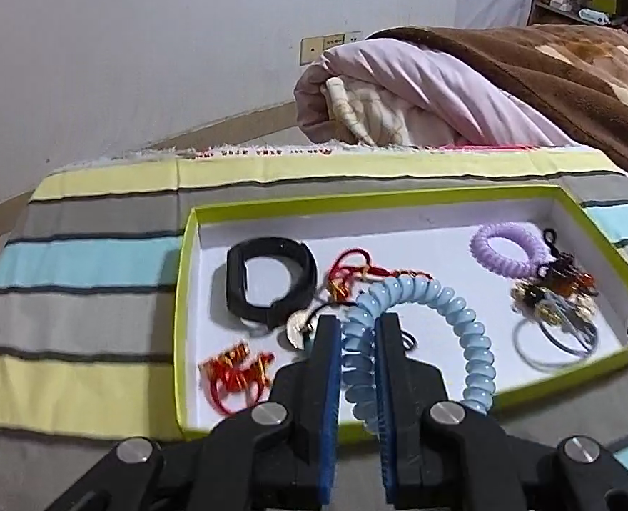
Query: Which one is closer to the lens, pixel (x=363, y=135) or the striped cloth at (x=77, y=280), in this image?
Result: the striped cloth at (x=77, y=280)
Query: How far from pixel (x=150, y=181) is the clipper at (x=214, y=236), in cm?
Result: clipper not visible
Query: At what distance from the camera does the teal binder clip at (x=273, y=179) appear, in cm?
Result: can't see any teal binder clip
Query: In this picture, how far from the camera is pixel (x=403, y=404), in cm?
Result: 8.4 centimeters
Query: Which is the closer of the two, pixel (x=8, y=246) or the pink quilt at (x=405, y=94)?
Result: pixel (x=8, y=246)
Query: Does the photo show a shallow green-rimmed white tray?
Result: yep
